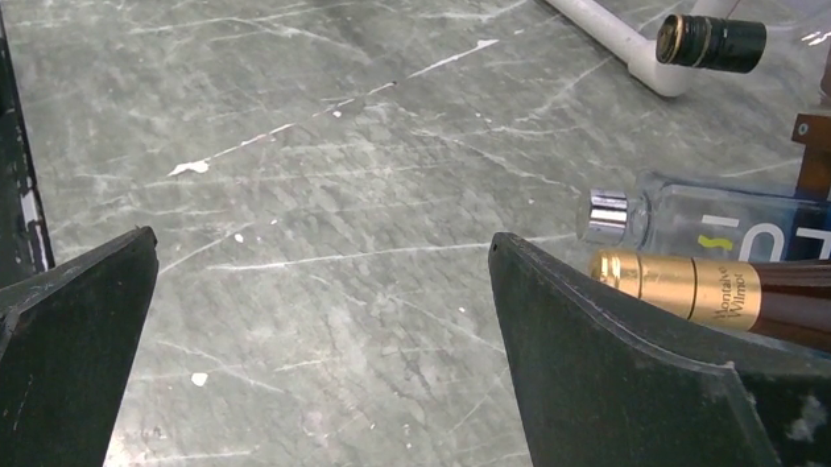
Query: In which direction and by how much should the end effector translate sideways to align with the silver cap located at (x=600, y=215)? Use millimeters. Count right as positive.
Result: 159
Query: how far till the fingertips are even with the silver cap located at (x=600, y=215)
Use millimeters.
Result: 118
